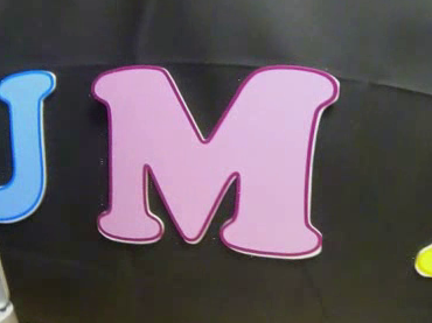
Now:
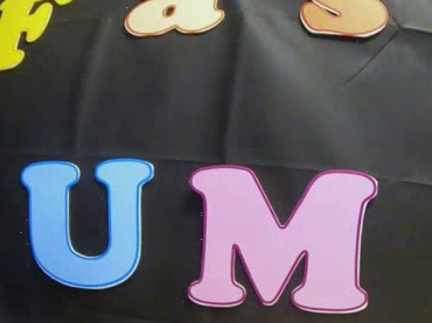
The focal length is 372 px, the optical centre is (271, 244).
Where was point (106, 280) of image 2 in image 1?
[15, 212]
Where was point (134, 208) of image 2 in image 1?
[37, 126]
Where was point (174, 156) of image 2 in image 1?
[78, 62]
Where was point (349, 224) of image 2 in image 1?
[298, 138]
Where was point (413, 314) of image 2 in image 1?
[386, 266]
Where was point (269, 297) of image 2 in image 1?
[191, 234]
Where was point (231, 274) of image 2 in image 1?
[145, 202]
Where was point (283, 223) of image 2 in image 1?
[206, 136]
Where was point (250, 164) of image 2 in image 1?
[166, 63]
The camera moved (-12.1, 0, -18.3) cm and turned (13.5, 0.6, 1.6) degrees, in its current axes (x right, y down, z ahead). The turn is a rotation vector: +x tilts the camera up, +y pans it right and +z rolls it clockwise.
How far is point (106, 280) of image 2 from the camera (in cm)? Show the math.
Match in image 1: (15, 212)
Lens distortion: too large to triangulate
Estimated depth ≈ 74.2 cm
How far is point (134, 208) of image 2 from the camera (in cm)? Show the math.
Match in image 1: (37, 126)
Lens distortion: too large to triangulate
Estimated depth ≈ 71.1 cm
